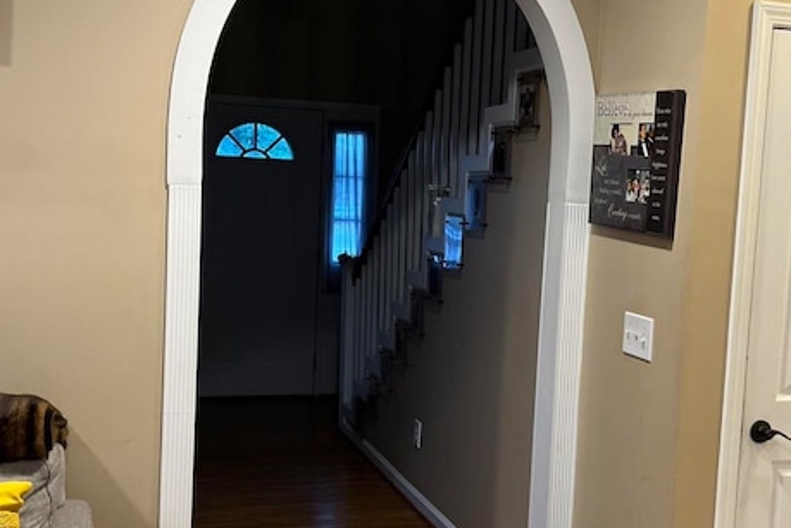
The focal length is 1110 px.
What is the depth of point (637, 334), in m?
3.258
